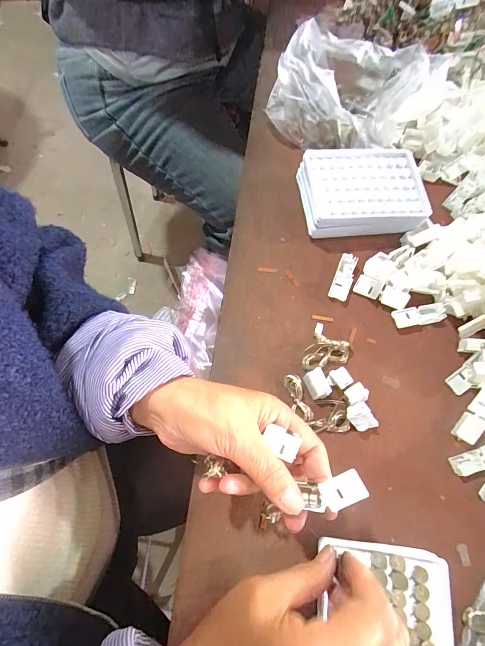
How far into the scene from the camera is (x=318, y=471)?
0.793 ft

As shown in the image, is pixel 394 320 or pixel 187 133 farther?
pixel 187 133

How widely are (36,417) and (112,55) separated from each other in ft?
2.224

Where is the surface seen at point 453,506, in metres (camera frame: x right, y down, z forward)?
(0.189, 0.167, 0.297)

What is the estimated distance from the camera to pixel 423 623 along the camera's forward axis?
230mm

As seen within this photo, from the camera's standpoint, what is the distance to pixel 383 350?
359 mm

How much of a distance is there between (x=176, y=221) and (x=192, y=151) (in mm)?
709

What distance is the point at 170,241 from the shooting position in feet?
4.601

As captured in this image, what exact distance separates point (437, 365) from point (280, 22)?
0.693 metres

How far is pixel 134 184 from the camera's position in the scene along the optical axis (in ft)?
4.552

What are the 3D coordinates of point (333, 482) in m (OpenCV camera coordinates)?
(0.061, 0.110, 0.222)

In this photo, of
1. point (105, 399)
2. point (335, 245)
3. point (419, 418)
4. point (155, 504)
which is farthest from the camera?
point (155, 504)

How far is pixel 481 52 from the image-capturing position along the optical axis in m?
0.508

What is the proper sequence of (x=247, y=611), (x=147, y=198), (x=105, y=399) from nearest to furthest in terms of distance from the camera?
(x=247, y=611), (x=105, y=399), (x=147, y=198)

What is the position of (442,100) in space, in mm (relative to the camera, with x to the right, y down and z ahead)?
(252, -278, 475)

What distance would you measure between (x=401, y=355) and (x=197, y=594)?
29.4 cm

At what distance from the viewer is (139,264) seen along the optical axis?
4.160 feet

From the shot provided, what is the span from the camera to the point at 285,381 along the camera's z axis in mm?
328

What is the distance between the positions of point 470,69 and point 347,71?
0.572 ft

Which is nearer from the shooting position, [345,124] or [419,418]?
[419,418]

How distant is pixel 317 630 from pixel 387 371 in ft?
0.793

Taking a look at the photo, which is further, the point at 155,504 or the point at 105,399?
the point at 155,504

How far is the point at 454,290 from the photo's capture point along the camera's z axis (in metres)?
0.376
